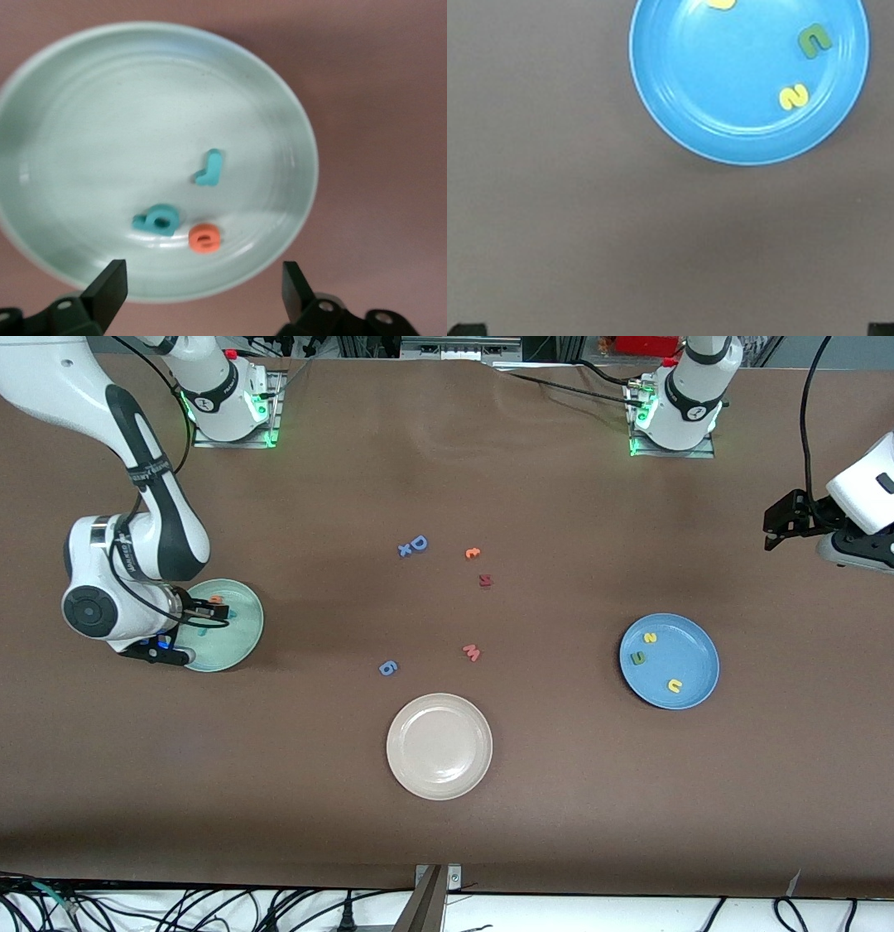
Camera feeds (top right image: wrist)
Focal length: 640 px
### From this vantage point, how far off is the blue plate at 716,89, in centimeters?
55.0 centimeters

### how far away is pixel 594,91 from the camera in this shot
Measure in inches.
22.3 inches

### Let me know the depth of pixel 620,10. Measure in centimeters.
54.6 centimeters

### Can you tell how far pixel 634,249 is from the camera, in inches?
23.7 inches

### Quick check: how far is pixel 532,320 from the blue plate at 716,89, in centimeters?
27.8 centimeters

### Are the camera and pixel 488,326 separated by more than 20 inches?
yes

